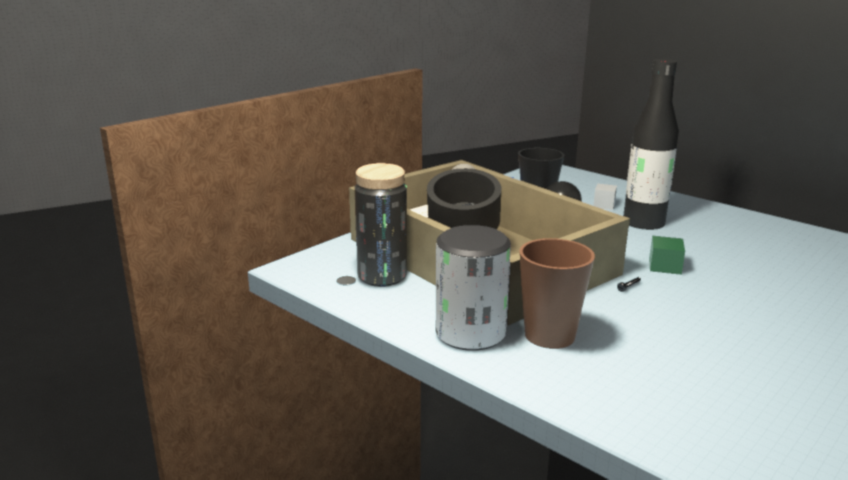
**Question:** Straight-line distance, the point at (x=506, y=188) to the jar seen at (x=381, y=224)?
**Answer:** approximately 24.6cm

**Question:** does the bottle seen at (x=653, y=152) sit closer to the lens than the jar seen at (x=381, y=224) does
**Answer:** nope

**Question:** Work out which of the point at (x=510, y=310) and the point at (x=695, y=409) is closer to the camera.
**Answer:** the point at (x=695, y=409)

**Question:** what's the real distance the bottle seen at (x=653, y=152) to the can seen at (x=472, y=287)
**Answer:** approximately 42.5cm

